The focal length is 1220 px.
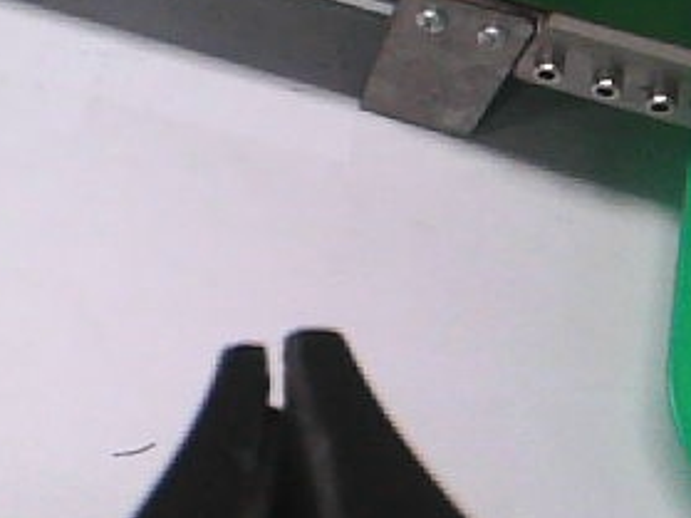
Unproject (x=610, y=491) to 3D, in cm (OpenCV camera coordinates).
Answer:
(6.8, 5.9, 33.3)

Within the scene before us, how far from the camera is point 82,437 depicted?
0.313 m

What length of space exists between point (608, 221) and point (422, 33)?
8.9 cm

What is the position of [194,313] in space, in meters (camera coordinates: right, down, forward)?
(-0.040, 0.014, 0.328)

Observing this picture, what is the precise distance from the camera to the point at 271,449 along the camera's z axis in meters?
0.093

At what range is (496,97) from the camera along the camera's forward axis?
362mm

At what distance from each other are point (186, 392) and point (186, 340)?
0.014m

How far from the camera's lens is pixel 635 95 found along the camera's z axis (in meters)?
0.305

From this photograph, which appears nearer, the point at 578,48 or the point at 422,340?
the point at 578,48

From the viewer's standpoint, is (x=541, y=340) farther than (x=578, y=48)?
Yes

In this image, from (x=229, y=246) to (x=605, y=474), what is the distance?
115 mm

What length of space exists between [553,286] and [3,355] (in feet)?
0.493

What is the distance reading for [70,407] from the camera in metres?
0.314

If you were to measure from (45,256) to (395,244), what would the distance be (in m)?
0.096

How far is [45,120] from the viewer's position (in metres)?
0.336

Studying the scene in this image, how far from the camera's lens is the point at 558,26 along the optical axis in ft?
0.958

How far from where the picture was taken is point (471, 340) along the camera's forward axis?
0.339 meters

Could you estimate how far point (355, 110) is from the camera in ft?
1.163

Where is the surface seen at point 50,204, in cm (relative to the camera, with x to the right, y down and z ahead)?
(-8.0, -1.5, 33.0)

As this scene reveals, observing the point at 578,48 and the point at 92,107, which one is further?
the point at 92,107
